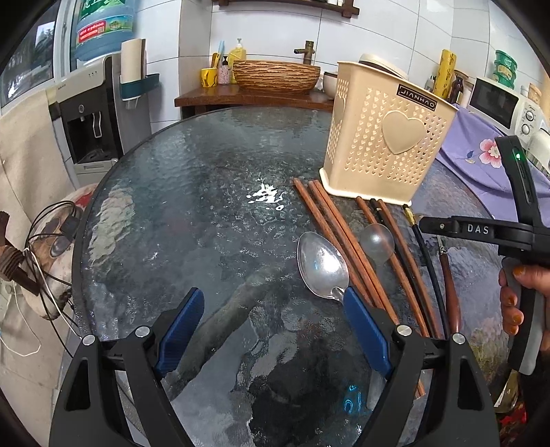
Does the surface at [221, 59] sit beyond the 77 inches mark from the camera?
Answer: nope
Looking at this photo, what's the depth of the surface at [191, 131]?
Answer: 36.6 centimeters
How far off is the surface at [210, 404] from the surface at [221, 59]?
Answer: 127.8 centimeters
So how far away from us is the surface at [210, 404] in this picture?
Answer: 9.2 centimeters
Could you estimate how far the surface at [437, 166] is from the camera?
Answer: 41.8 centimeters
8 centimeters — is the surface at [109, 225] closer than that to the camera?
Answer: nope
